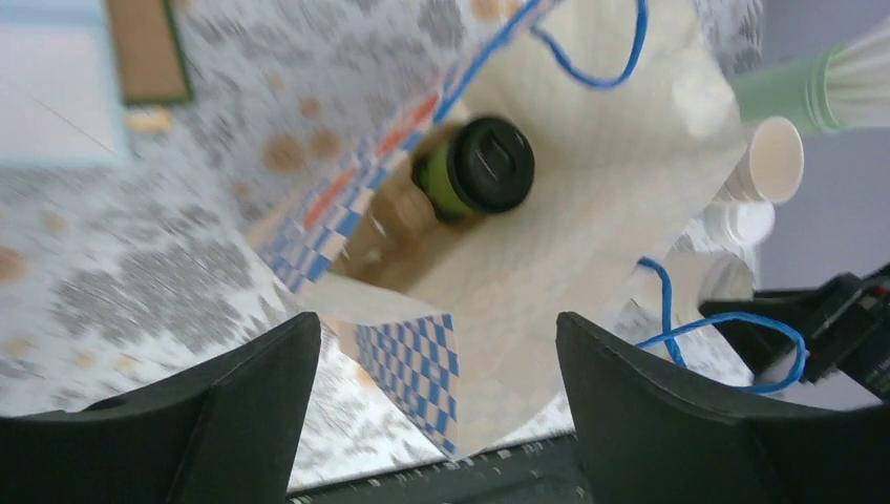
grip width for the black lid at (477, 168) (cm) = 8
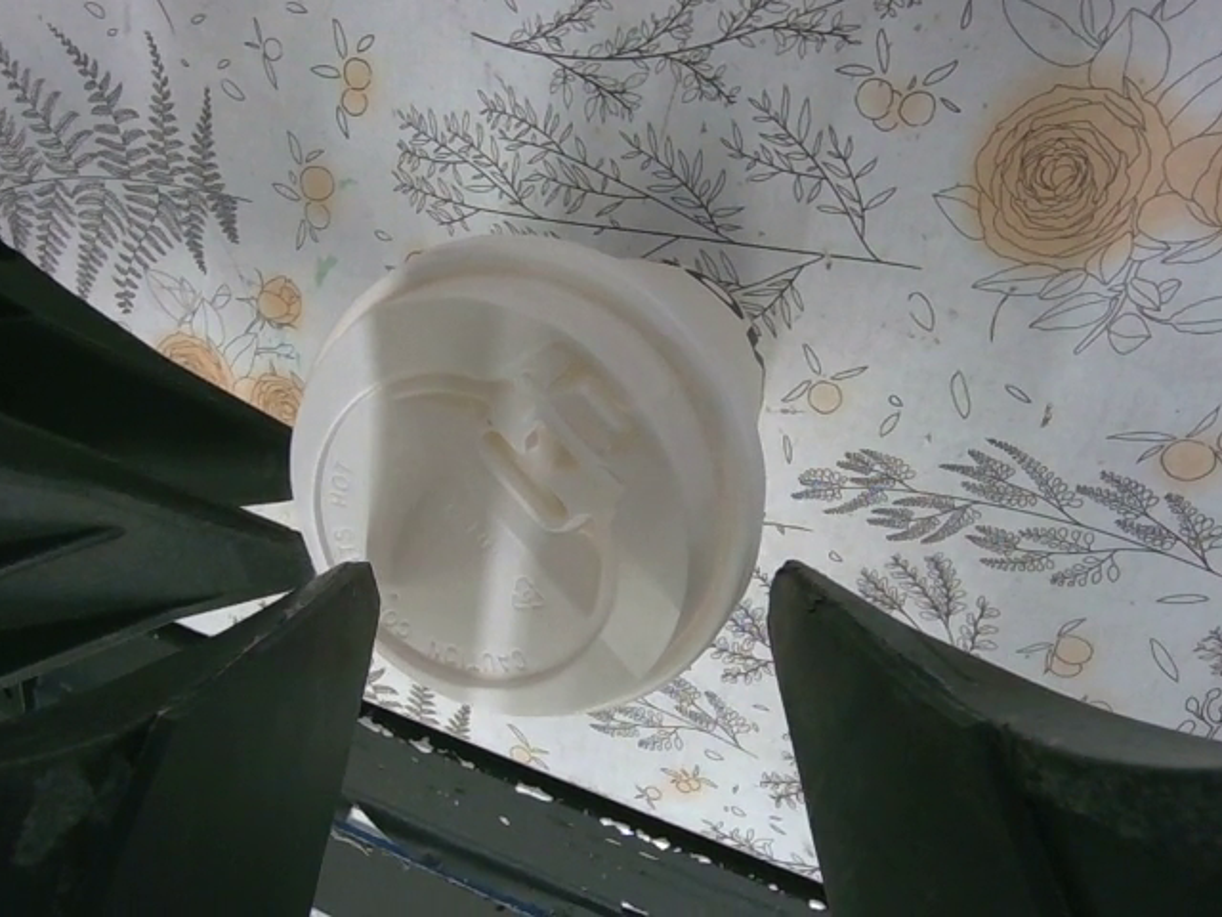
grip width for the round white lid at (529, 469) (cm) = 8
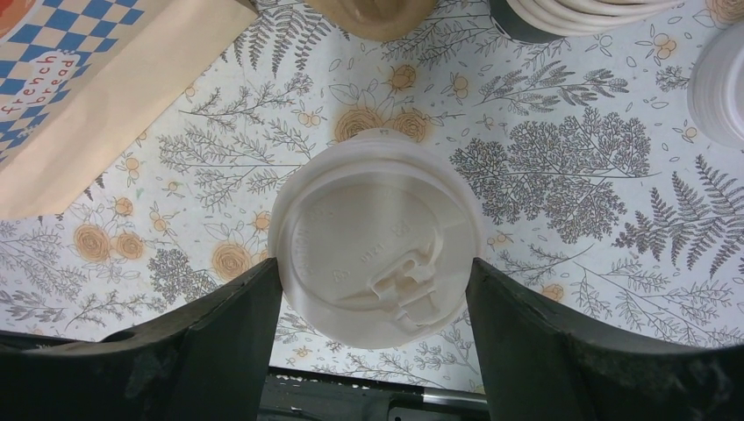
grip width for the white-lidded cup at (377, 237) (cm) = 8
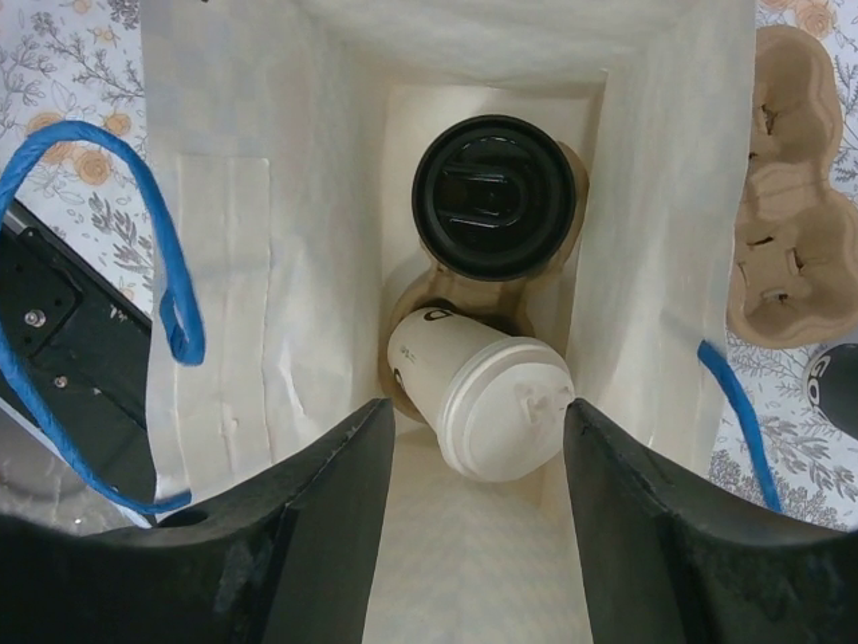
grip width for the black-lidded cup at (496, 199) (cm) = 9
